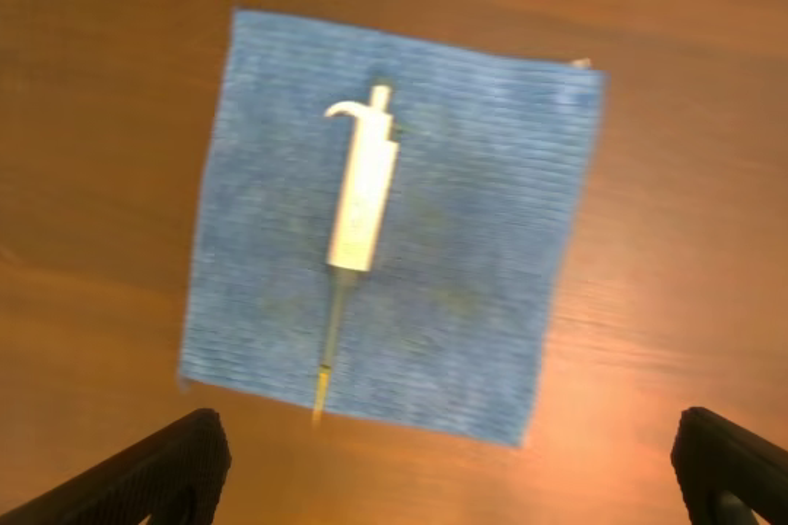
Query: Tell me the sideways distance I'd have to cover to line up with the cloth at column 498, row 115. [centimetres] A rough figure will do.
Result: 3 centimetres right
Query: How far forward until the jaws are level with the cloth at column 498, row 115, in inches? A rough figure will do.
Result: 12 inches
